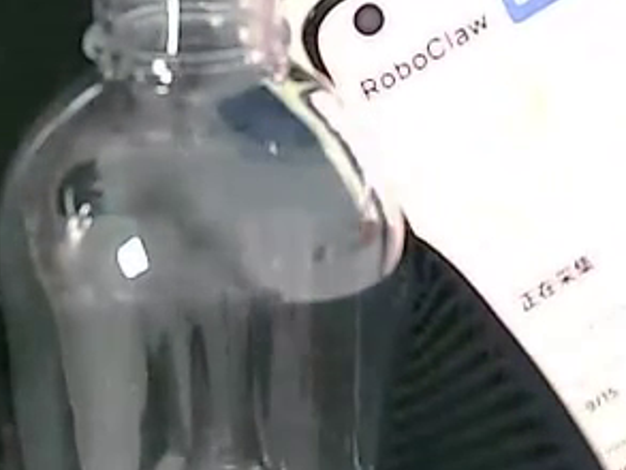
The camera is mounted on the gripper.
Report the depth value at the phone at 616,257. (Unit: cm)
17.7 centimetres
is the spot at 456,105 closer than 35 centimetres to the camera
Yep
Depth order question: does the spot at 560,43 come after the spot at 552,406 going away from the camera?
Yep
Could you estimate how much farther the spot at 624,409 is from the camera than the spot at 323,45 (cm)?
3.4 centimetres
